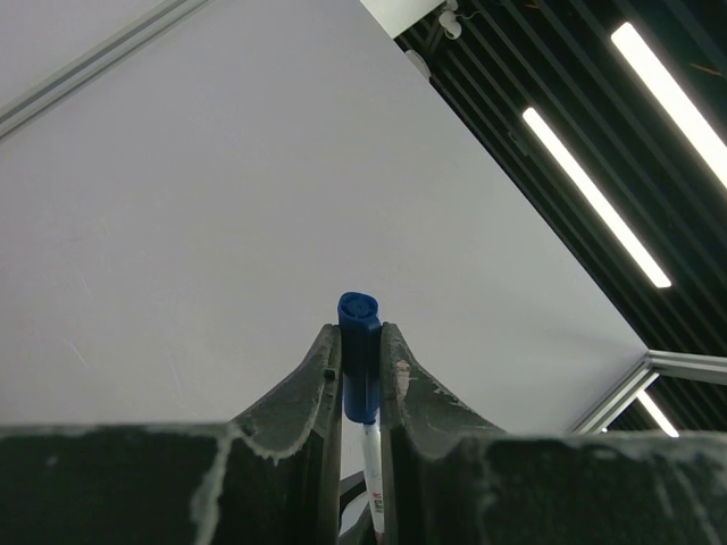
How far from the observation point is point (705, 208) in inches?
74.24

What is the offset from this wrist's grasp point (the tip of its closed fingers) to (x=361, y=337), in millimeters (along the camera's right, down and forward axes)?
(0, 0, -9)

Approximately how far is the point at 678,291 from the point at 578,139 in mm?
871

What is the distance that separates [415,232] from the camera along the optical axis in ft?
2.81

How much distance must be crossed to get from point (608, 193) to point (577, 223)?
341 millimetres

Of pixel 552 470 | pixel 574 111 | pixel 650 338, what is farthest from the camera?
pixel 650 338

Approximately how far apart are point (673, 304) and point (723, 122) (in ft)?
3.65

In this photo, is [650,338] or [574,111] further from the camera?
[650,338]

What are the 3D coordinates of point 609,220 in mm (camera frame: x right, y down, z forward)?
(1179, -248, 2332)

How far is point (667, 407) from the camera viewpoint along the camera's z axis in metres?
3.06

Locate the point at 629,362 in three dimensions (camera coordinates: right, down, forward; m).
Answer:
(0.480, 0.163, 0.875)

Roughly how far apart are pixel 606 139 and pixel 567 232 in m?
0.65

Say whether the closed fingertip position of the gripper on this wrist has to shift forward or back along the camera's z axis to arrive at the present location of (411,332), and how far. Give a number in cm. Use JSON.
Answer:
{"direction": "forward", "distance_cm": 69.1}

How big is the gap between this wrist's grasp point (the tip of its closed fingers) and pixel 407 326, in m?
0.70

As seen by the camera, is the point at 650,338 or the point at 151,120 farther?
the point at 650,338

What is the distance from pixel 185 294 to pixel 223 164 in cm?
22.9

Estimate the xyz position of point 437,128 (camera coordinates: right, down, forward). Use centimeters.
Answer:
(13.4, -25.9, 88.3)

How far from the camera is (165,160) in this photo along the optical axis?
2.709 ft

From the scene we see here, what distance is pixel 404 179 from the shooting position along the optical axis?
0.87 metres

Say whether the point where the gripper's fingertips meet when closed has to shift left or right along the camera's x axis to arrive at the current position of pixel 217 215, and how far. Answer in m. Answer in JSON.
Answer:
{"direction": "left", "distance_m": 0.245}

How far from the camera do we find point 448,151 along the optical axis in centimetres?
88.0

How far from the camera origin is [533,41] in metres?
2.03

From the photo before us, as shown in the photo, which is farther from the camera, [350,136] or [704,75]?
[704,75]

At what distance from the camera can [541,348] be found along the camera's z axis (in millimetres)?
860

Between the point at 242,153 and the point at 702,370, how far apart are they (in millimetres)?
825

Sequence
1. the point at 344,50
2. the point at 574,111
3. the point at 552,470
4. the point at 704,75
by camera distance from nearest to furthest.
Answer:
the point at 552,470
the point at 344,50
the point at 704,75
the point at 574,111

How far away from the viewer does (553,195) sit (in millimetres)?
2618
